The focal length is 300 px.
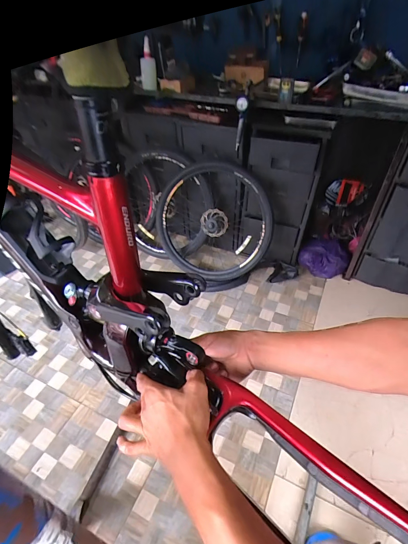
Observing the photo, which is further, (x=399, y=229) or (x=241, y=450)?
(x=399, y=229)

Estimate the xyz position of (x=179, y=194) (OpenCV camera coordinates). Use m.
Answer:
(-0.138, -0.431, 1.655)

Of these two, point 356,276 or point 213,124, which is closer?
point 213,124

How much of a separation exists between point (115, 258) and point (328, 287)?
151.0 centimetres

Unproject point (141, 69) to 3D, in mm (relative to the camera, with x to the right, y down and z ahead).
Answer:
(-320, -1034, 1518)

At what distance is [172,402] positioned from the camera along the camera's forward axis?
35.1 cm

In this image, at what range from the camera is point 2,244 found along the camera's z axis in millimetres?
518

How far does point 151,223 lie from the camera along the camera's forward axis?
185.6cm

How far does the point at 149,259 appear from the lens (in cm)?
187.9

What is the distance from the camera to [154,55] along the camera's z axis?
4.976 feet

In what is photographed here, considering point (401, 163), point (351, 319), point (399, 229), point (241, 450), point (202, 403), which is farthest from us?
point (351, 319)

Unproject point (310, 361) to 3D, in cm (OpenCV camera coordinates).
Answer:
(14.7, 12.3, 40.9)

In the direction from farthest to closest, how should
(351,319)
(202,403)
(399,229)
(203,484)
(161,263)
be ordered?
(161,263), (351,319), (399,229), (202,403), (203,484)

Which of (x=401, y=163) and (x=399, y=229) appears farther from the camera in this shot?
(x=399, y=229)

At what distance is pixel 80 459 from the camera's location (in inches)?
43.04

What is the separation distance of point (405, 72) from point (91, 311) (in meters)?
1.56

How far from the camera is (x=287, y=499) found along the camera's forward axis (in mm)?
977

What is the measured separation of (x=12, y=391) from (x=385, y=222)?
182.2cm

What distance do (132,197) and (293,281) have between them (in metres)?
1.06

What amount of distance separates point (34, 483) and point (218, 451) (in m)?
0.65

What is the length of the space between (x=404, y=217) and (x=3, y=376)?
1894 millimetres

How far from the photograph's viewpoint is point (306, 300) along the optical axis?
1.57m

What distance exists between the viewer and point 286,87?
121.5 centimetres
